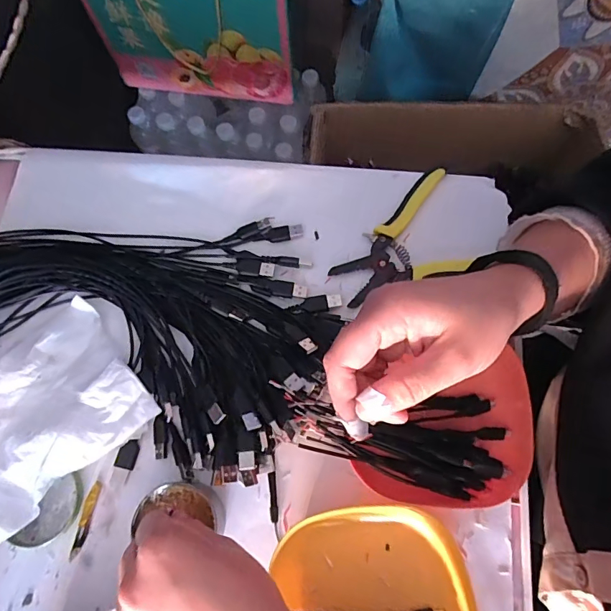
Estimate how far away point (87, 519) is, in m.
0.350
